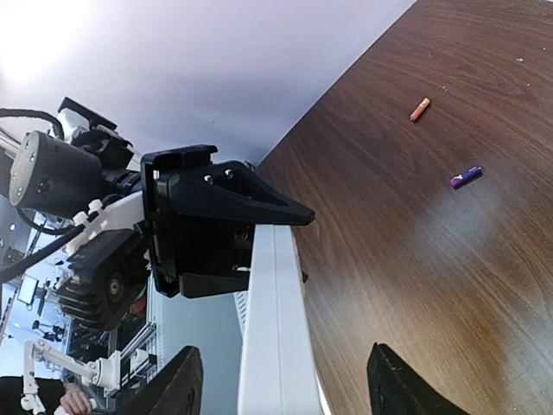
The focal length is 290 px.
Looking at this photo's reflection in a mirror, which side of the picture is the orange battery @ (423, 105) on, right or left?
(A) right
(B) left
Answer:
B
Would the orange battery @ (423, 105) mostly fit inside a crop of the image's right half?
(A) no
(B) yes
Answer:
B
